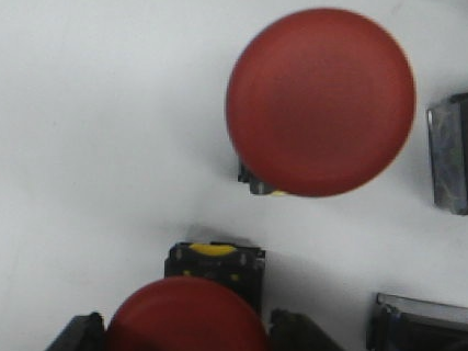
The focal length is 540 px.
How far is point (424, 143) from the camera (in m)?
0.184
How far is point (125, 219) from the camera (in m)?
0.192
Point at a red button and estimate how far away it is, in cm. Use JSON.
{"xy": [320, 93], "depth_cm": 11.0}
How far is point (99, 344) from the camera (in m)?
0.118
